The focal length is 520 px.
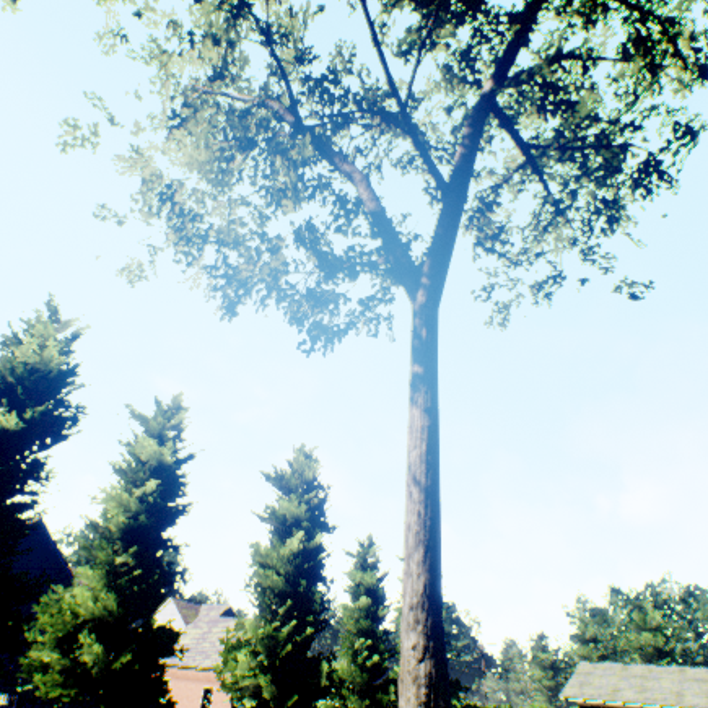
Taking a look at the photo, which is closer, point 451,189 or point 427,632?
point 427,632

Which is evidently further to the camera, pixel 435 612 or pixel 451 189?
pixel 451 189

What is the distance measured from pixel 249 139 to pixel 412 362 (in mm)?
9635

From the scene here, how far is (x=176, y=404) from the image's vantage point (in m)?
22.4

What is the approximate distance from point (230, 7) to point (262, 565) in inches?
932

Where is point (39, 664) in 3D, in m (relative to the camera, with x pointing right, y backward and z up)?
(-10.09, -15.97, -9.95)

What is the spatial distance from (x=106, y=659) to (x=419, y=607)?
13865 millimetres

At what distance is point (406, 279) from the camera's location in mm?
10312

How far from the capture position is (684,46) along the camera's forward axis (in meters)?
14.4

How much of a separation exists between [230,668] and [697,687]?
82.7 ft

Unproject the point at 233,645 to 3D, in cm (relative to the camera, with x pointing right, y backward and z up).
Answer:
(-586, -2468, -1391)

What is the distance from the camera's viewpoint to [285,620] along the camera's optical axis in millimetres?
24878

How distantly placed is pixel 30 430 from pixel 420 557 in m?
12.7

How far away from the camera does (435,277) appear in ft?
32.9

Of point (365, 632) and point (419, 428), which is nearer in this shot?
point (419, 428)

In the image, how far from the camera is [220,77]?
985 centimetres

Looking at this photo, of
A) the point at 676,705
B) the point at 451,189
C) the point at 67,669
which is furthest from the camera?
the point at 676,705

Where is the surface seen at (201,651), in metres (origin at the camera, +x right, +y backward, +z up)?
(-13.11, -43.44, -25.17)

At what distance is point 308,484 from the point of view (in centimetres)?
2876

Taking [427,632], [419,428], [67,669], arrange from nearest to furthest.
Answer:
[427,632], [419,428], [67,669]

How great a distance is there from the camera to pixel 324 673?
2275 centimetres

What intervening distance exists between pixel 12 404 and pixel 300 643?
16.5 metres

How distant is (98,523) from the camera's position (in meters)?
19.2
